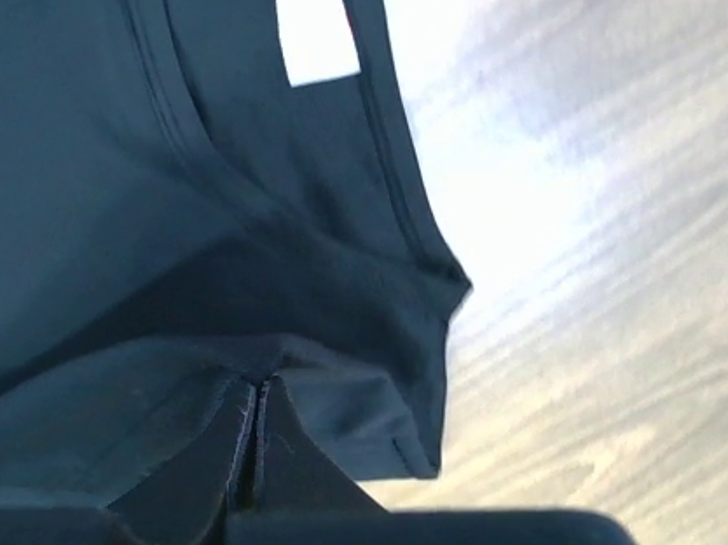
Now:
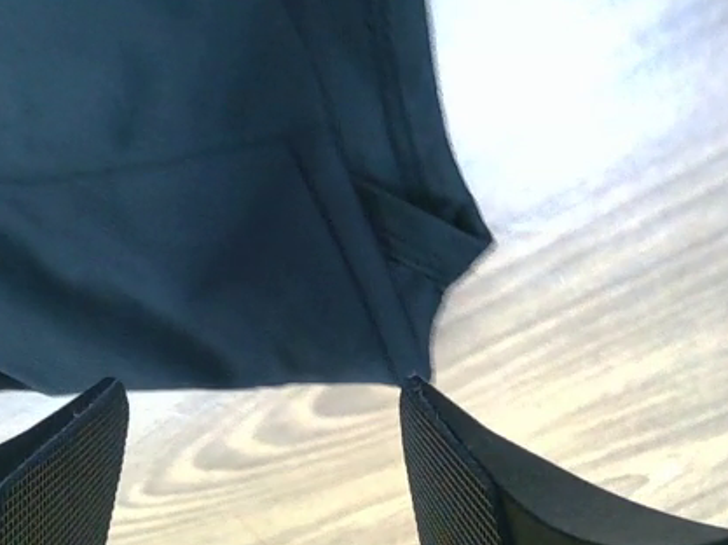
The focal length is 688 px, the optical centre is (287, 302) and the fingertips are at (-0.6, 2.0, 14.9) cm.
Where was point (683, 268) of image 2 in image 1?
[586, 308]
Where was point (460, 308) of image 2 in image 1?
[450, 341]
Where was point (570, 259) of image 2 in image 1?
[513, 307]
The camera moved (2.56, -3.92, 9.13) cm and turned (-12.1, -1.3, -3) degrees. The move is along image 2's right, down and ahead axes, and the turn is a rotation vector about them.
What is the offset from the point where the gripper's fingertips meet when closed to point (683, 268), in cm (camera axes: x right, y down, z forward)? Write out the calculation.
Same point in image 1: (586, 308)
Lens distortion: small
Corrected for the turn = (586, 308) rotated by (12.1, 1.3, 3) degrees = (614, 177)
Shift in y = 177 - 268 = -91 px
Pixels from centre = 177 - 302 = -125 px
Depth = (focal length * move down - pixels from centre * move ahead) / shift = (688 * (-3.92) - (-125) * 9.13) / (-91) = (-2696.96 - (-1141.25)) / (-91) = -1555.71 / (-91) = 17.1 cm
Right of the camera: about 10.0 cm
Down from the camera: about -0.9 cm
Offset = (right, down, depth) - fingertips = (10.0, -0.9, 17.1) - (-0.6, 2.0, 14.9) = (10.6, -2.9, 2.2) cm
If I closed now, would that point be between the fingertips? no
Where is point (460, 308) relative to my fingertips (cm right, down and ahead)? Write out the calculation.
Same point in image 1: (450, 341)
Lens distortion: small
Corrected for the turn = (450, 341) rotated by (12.1, 1.3, 3) degrees = (470, 204)
Shift in y = 204 - 308 = -104 px
Pixels from centre = 204 - 302 = -98 px
Depth = (focal length * move down - pixels from centre * move ahead) / shift = (688 * (-3.92) - (-98) * 9.13) / (-104) = (-2696.96 - (-894.74)) / (-104) = -1802.22 / (-104) = 17.3 cm
Right of the camera = (x - centre x) * depth / focal length = (460 - 287) * 17.3 / 688 = 4.4 cm
Down from the camera = (y - centre y) * depth / focal length = (308 - 302) * 17.3 / 688 = 0.2 cm
Offset = (right, down, depth) - fingertips = (4.4, 0.2, 17.3) - (-0.6, 2.0, 14.9) = (5.0, -1.8, 2.4) cm
If I closed now, would that point be between the fingertips? no
